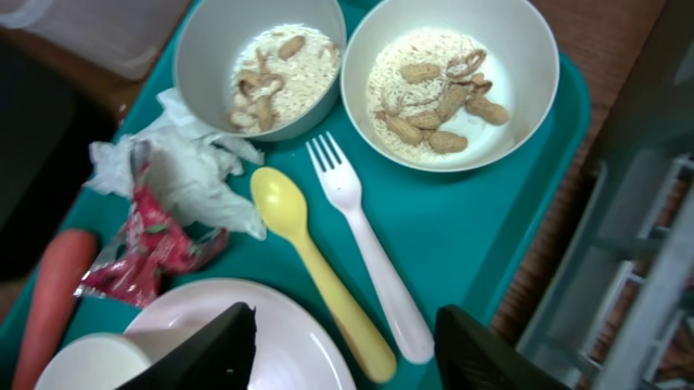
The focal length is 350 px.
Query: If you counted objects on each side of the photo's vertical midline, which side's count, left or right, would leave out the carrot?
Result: right
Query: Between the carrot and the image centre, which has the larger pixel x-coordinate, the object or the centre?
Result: the centre
